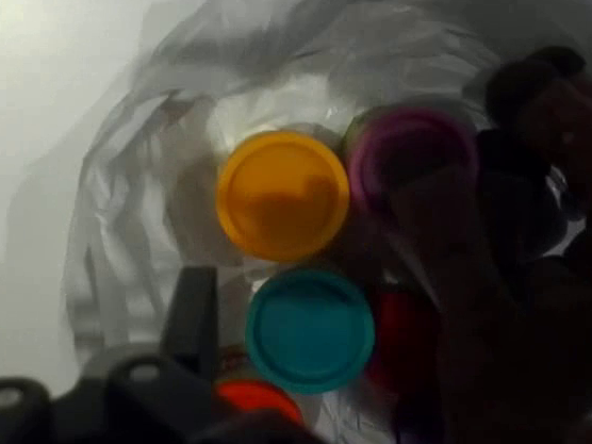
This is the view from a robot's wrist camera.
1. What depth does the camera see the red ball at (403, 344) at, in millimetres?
336 millimetres
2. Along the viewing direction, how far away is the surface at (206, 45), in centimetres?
25.5 centimetres
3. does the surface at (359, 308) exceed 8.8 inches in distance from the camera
Yep
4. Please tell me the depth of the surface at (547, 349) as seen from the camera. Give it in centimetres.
26.8 centimetres
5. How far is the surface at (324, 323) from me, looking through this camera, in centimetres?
30.2 centimetres
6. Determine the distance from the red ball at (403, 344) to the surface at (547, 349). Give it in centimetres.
7.9 centimetres
